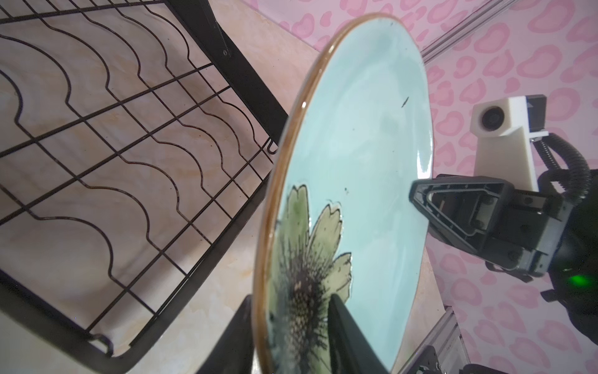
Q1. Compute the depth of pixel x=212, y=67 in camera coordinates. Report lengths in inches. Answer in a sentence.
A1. Looking through the camera, pixel x=212, y=67 is about 11.9 in away.

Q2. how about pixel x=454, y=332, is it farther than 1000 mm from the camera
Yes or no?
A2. no

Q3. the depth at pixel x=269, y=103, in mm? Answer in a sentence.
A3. The depth of pixel x=269, y=103 is 298 mm.

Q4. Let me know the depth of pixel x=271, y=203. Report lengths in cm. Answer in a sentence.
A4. Pixel x=271, y=203 is at a depth of 6.0 cm.

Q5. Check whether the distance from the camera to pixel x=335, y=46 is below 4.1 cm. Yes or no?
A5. no

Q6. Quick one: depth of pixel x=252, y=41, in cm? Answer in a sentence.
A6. Pixel x=252, y=41 appears at a camera distance of 40.3 cm.

